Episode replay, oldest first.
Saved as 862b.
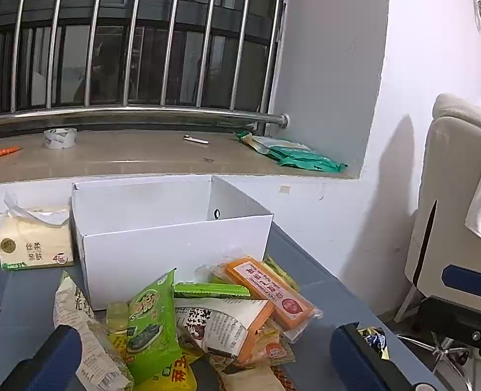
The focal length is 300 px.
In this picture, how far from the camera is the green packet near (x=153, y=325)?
28.8 centimeters
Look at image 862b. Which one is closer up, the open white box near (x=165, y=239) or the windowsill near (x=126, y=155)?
The open white box
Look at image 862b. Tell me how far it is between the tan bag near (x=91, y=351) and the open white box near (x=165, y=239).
17.6 centimeters
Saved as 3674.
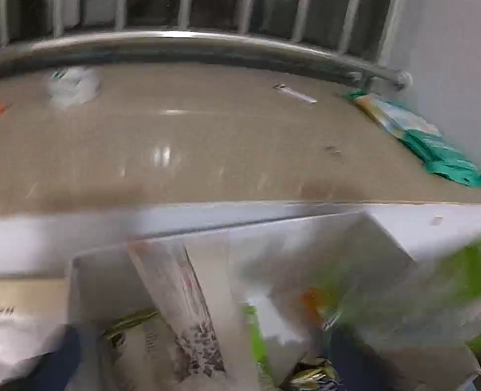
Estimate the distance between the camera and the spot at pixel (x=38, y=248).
22.7 centimeters
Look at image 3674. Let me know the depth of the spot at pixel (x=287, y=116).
48.4 centimeters
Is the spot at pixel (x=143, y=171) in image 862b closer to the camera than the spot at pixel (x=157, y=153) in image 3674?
No
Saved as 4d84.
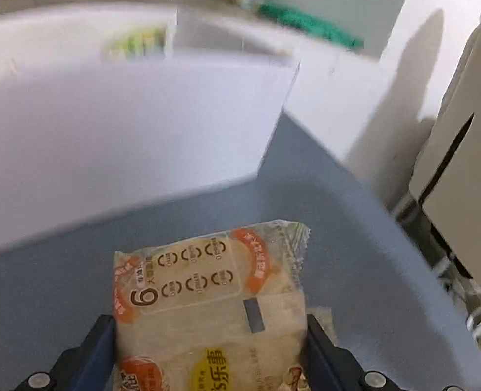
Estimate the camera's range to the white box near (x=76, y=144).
15.4 centimeters
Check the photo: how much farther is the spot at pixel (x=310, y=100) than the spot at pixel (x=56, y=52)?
31.8 centimeters
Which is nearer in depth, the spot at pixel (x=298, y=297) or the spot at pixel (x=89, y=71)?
The spot at pixel (x=298, y=297)
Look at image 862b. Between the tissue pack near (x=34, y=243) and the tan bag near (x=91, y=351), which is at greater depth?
The tissue pack
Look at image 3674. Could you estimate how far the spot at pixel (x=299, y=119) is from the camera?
48.5 centimeters
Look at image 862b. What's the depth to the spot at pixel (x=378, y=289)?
120.5 centimeters
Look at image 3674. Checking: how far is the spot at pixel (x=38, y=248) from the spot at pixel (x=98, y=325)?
9.1 centimeters
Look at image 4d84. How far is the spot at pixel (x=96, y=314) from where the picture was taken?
15.1 centimeters
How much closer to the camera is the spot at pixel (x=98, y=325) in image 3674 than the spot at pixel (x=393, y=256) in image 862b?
91.4 centimeters
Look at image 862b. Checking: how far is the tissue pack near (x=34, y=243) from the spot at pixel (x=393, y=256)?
124.6 centimeters
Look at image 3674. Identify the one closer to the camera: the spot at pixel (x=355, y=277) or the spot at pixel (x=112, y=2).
The spot at pixel (x=355, y=277)
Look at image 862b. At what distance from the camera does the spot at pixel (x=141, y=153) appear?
72.0 centimeters
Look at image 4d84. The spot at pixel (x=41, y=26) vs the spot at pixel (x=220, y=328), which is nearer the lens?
The spot at pixel (x=220, y=328)
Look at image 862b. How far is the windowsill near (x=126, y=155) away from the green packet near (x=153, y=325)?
49.9 centimeters
